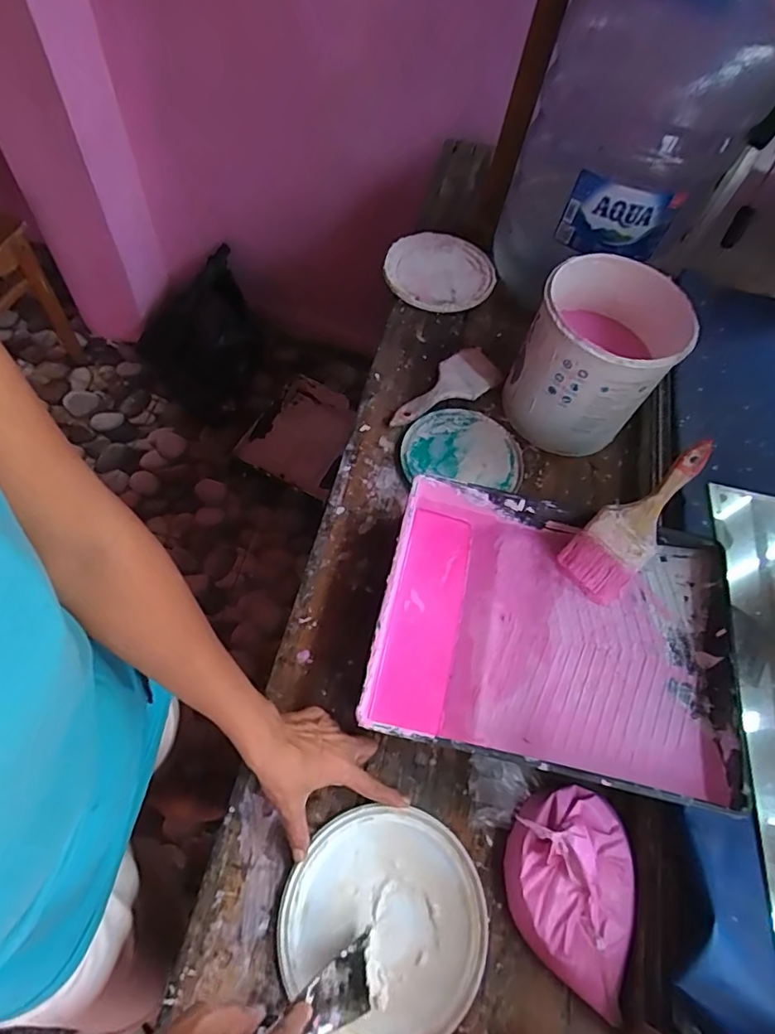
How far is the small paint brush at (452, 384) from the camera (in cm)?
75.9
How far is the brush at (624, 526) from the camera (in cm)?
58.5
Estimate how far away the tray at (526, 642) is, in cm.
56.5
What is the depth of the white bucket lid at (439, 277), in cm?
87.1
